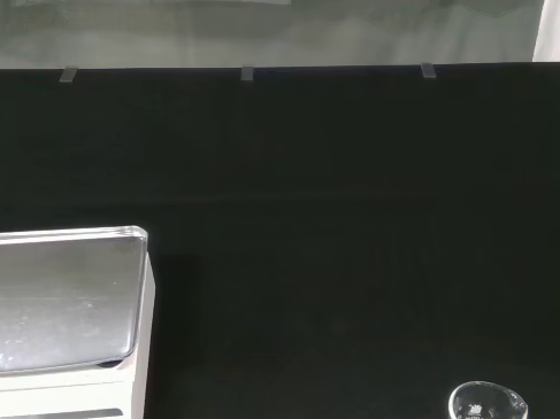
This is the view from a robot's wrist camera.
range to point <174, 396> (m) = 0.594
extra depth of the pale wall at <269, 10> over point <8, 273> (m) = 0.595
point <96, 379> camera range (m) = 0.541
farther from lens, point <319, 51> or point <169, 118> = point <319, 51>
